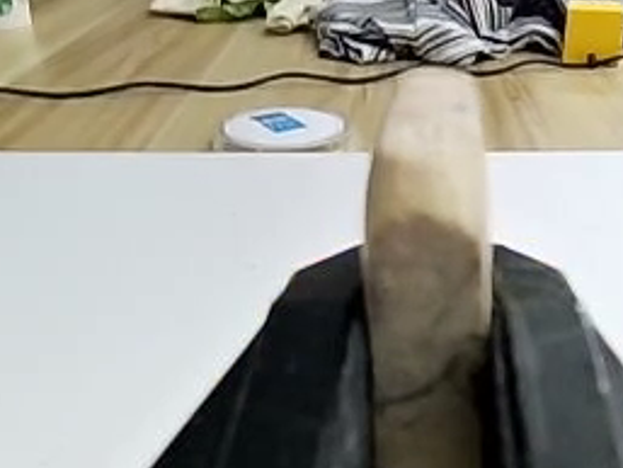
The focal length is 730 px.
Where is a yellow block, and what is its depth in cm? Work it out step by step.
Pixel: (595, 20)
Endpoints: (595, 1), (595, 61)
Size in pixels = 61 - 1 = 60 px
True size ≈ 4.3 cm
Distance from the camera = focal length * true size / size in pixels = 730 * 4.3 / 60 = 52.3 cm
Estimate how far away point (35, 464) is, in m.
0.18
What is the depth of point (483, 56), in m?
0.53
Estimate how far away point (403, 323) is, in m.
0.07
